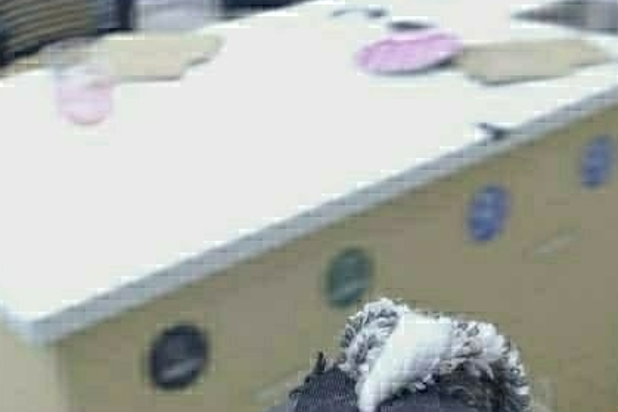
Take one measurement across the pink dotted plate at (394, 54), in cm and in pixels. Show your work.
Real size ≈ 19.0 cm
Endpoints: (357, 59), (461, 46)
Size in the image = √((461 − 357)² + (59 − 46)²) = 105 px
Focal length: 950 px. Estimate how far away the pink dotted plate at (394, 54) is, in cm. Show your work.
Depth = focal length × real size ÷ size in the image = 950 × 19.0 ÷ 105 = 171.9 cm
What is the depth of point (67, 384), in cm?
103.7
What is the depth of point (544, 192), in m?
1.551
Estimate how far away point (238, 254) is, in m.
1.118
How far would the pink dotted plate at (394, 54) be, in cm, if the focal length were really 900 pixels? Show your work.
Depth = focal length × real size ÷ size in the image = 900 × 19.0 ÷ 105 = 162.9 cm
